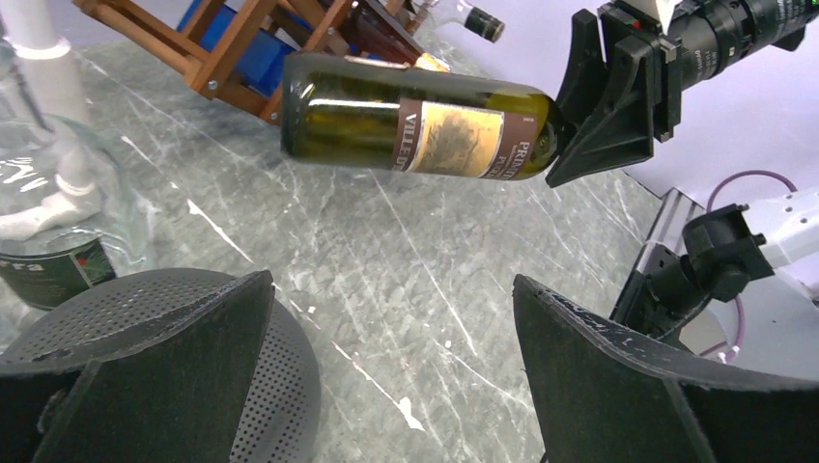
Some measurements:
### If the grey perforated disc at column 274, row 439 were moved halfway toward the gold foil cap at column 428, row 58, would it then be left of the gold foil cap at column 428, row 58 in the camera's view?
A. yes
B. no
A

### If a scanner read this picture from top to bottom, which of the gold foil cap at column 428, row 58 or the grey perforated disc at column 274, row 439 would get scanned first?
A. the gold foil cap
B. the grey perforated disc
A

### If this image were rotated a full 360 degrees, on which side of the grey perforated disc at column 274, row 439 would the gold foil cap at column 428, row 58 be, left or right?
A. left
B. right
B

